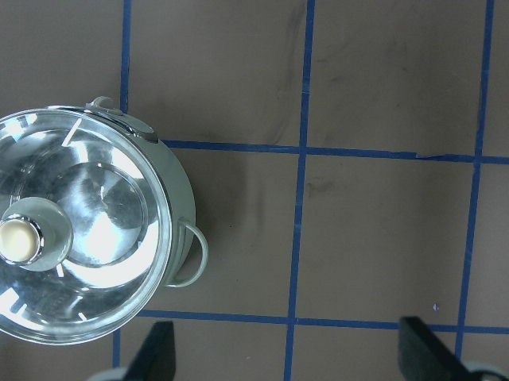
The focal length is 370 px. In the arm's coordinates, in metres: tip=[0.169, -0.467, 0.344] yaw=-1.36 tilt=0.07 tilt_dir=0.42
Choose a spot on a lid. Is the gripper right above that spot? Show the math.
Lid: at (85, 224)
Spot straight below the gripper: (270, 227)
Gap right in the picture: about -0.220 m
Gap up in the picture: about 0.015 m
Picture right, in the arm's axes = (cos(yaw), sin(yaw)) = (cos(-1.36), sin(-1.36)) = (0.209, -0.978)
Picture up, in the arm's axes = (-sin(yaw), cos(yaw)) = (0.978, 0.209)
Move = gap right * picture right + gap up * picture up = -0.220 * (0.209, -0.978) + 0.015 * (0.978, 0.209) = (-0.031, 0.218) m
Target = tip + move = (0.169, -0.467) + (-0.031, 0.218) = (0.138, -0.249) m
Length of the move = sqrt((-0.031)^2 + 0.218^2) = 0.220 m
Lined up (within 0.02 m)? 0.220 >= 0.02, so no
